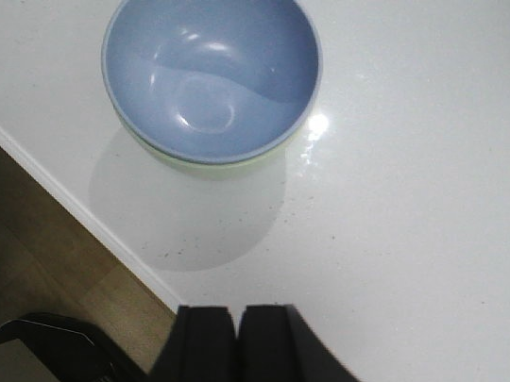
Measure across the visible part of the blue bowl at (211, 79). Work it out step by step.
Physical span ≈ 12.9 cm
Edge pixels: (105, 82), (317, 82)
Apparent span = 317 − 105 = 212 px
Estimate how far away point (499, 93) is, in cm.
36.9
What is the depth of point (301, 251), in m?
0.320
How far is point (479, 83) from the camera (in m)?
0.372
